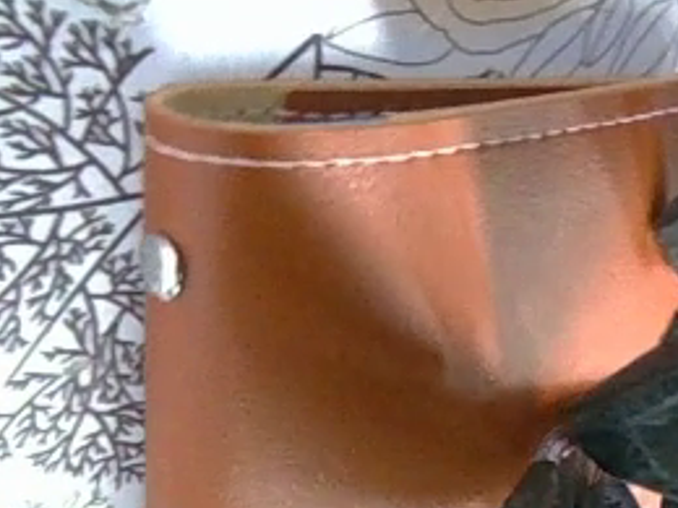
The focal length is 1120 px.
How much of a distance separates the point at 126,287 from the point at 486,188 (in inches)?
1.60

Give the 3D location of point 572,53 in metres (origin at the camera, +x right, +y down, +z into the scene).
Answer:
(0.029, -0.025, 0.140)

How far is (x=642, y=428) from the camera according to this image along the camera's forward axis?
115mm

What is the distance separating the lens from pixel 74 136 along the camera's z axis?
0.391ft

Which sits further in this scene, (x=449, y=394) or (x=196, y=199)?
(x=449, y=394)

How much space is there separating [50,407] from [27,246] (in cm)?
2.1

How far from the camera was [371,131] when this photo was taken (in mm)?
115

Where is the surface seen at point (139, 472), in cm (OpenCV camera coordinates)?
(-2.3, 2.7, 14.4)

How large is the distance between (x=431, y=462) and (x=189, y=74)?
53mm

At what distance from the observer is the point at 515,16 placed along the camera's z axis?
0.439 ft

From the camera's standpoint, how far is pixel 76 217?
12.3 centimetres

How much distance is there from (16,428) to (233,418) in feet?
0.082

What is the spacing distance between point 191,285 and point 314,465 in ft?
0.087

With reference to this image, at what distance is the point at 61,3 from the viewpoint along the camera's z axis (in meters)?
0.112

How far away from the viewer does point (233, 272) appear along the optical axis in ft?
0.383

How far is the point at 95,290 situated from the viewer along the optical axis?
12.9cm

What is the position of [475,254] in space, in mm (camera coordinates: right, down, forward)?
(16, 0, 128)

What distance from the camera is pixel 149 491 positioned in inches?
5.45
